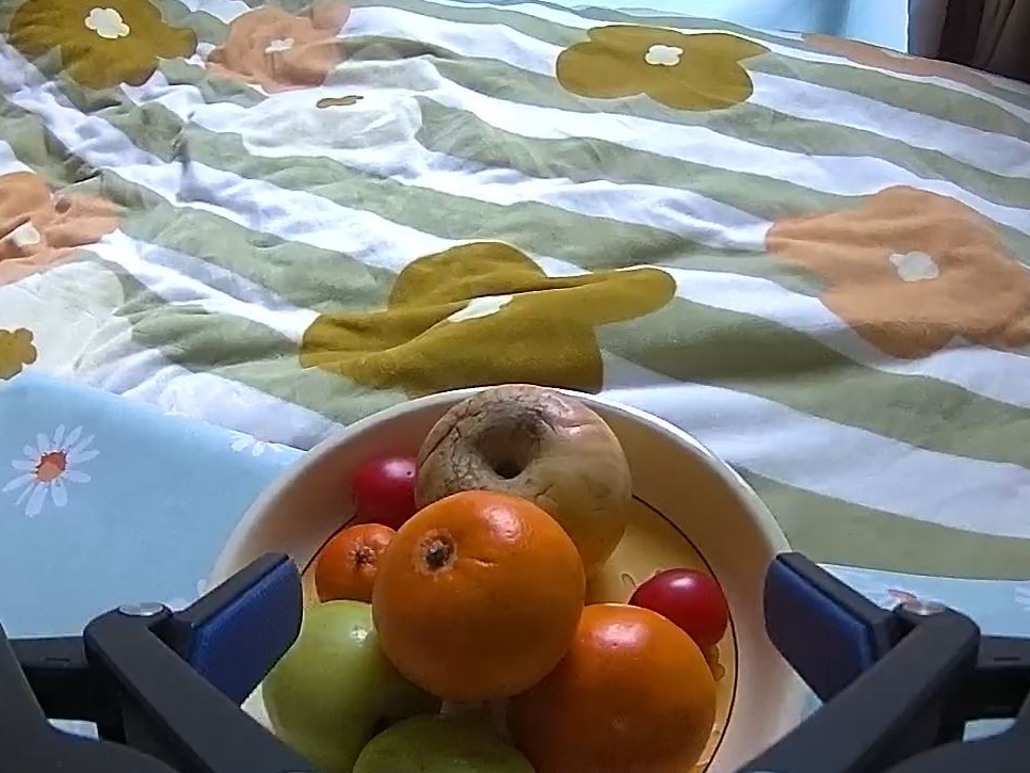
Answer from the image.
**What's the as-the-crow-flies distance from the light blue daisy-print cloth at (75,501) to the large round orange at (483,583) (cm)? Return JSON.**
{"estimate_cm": 23.5}

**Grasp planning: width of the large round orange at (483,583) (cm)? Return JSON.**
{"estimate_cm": 5.2}

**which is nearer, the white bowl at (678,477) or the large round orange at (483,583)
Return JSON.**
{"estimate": "large round orange"}

